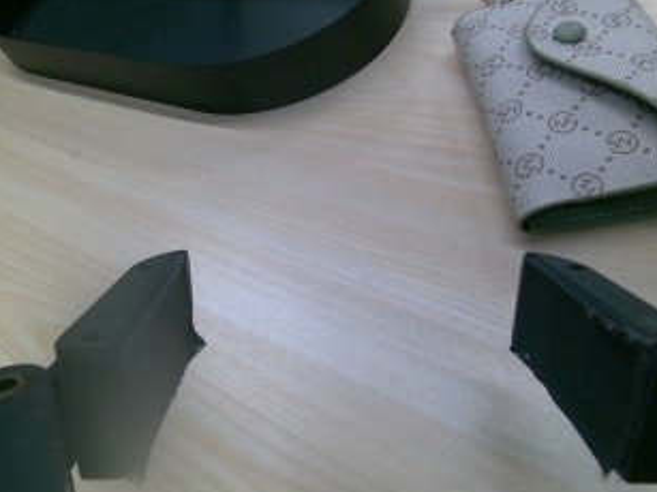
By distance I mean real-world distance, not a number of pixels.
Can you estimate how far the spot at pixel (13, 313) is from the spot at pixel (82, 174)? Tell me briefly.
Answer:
About 7.5 cm apart.
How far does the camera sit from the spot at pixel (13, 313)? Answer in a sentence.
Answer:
It's 18.9 cm away.
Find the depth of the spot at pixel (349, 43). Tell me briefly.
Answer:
Approximately 20.5 cm.
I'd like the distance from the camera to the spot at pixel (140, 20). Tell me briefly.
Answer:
Approximately 28.8 cm.
